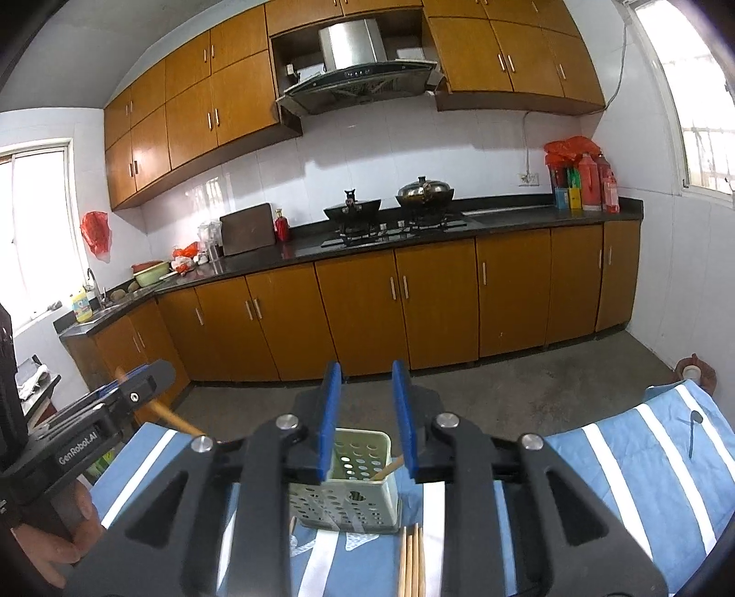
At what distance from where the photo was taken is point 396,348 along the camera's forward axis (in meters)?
1.462

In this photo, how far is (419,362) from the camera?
4.889ft

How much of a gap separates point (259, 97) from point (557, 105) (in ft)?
6.008

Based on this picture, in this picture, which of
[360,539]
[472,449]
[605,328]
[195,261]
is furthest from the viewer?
[195,261]

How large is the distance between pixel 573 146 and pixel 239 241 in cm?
241.1

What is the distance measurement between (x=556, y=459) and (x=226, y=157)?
2.111 m

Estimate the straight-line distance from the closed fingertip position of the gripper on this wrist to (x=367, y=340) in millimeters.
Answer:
1335

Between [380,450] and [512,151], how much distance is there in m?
1.958

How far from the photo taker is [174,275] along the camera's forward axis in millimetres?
1753

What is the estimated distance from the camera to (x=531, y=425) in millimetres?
993

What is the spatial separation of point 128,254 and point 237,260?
120.6cm

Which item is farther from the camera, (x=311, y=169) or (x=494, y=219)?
(x=311, y=169)

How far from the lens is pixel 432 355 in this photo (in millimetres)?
1467

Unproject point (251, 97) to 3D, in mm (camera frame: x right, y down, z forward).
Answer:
(-651, -1144, 1194)

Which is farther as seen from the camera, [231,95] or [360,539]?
[231,95]

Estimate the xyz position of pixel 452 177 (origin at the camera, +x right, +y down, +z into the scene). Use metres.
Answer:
(0.556, -0.784, 1.637)

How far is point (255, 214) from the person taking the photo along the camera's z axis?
178.2 cm

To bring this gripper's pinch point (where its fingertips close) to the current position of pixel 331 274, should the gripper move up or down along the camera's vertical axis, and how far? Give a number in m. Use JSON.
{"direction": "up", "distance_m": 0.156}

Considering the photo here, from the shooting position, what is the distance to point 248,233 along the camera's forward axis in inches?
71.48

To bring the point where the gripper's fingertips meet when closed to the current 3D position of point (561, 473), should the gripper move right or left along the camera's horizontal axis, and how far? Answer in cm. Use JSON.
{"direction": "right", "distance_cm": 5.3}

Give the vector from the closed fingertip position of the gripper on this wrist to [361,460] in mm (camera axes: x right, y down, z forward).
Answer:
(-6, 136, 137)

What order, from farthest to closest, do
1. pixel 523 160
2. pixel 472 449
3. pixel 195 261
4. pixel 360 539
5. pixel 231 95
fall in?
pixel 195 261 → pixel 523 160 → pixel 231 95 → pixel 360 539 → pixel 472 449

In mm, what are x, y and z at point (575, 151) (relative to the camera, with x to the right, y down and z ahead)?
(1335, -941, 1238)

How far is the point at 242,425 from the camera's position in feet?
4.399

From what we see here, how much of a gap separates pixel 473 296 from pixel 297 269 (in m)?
0.870

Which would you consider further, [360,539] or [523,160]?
[523,160]

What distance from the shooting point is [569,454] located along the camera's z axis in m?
0.285
